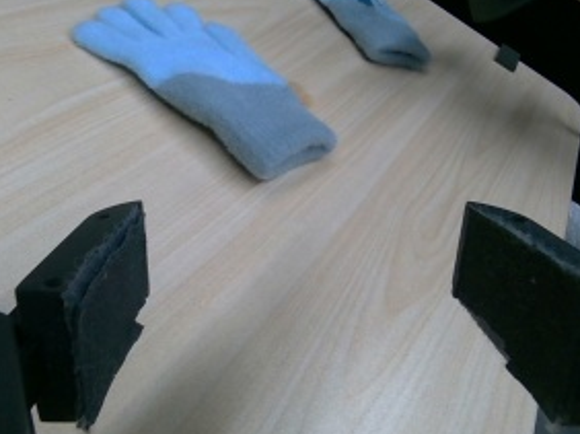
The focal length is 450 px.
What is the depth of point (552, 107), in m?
0.371
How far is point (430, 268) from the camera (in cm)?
20.4
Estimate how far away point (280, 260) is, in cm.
17.7
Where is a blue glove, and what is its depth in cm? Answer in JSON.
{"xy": [186, 54], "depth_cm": 22.0}
